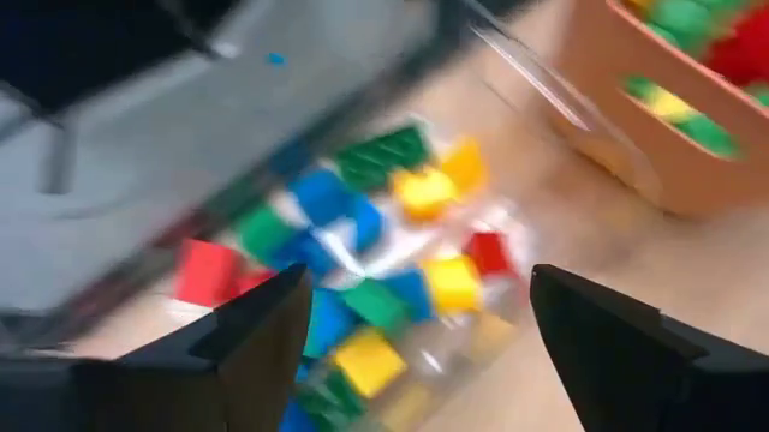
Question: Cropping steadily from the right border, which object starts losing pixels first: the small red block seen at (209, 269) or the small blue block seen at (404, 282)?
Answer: the small blue block

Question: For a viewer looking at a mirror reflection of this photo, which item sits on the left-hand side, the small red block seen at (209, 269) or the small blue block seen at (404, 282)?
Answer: the small blue block

